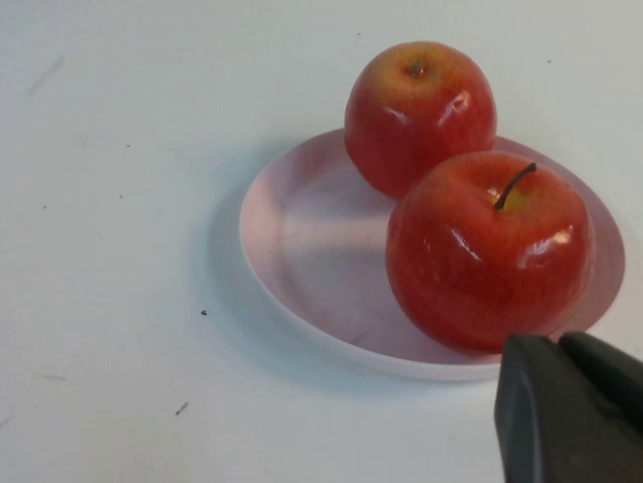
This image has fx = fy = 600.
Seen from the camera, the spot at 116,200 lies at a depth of three hundred fifty millimetres.
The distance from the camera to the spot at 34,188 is three hundred sixty millimetres.
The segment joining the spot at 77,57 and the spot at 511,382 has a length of four hundred seventy-five millimetres.
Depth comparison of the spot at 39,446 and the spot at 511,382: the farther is the spot at 39,446.
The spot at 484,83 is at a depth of three hundred two millimetres.
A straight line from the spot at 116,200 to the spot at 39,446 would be one hundred fifty-five millimetres long.
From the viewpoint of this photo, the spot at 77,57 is four hundred eighty-seven millimetres away.
